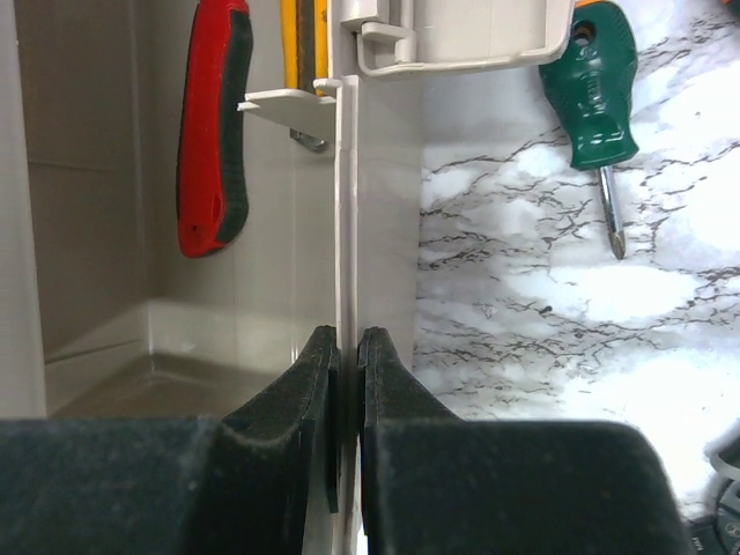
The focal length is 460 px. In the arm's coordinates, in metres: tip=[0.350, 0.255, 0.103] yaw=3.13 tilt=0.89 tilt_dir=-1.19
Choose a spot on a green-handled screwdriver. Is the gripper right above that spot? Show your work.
Green-handled screwdriver: at (586, 86)
Spot straight below the gripper: (434, 308)
Offset right in the picture ≈ 0.068 m
Offset up in the picture ≈ 0.089 m
Picture right, in the arm's axes = (cos(yaw), sin(yaw)) = (cos(3.13), sin(3.13)) = (-1.000, 0.012)
Picture up, in the arm's axes = (-sin(yaw), cos(yaw)) = (-0.012, -1.000)
Move = offset right × picture right + offset up × picture up = 0.068 × (-1.000, 0.012) + 0.089 × (-0.012, -1.000) = (-0.069, -0.088) m
Goal = tip + move = (0.350, 0.255) + (-0.069, -0.088) = (0.281, 0.167) m
Distance to move = √((-0.069)² + (-0.088)²) = 0.112 m
Lined up (within 0.02 m)? 0.112 ≥ 0.02, so no
